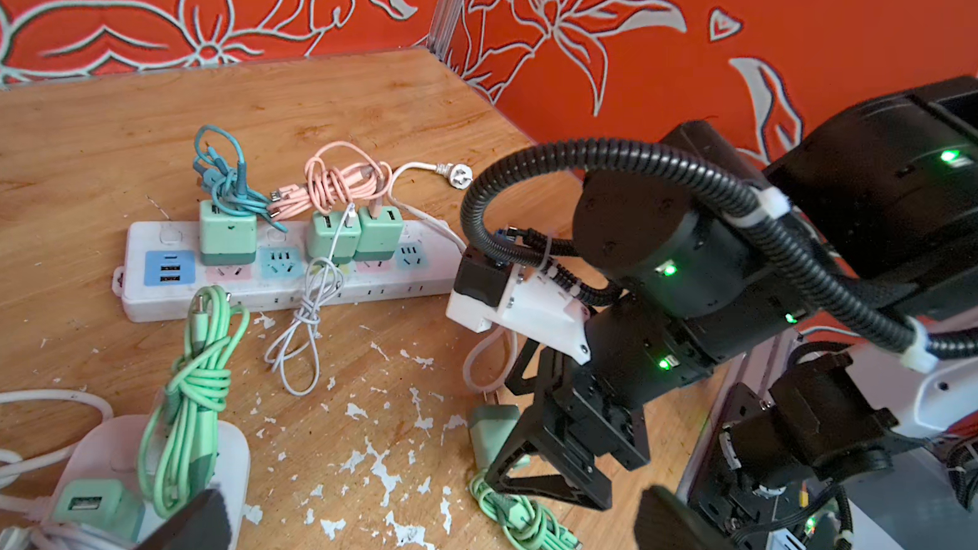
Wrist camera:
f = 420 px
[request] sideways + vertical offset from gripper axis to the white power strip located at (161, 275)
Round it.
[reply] 21 cm left; 7 cm down
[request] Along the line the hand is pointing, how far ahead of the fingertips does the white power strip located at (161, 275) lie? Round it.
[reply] ~24 cm
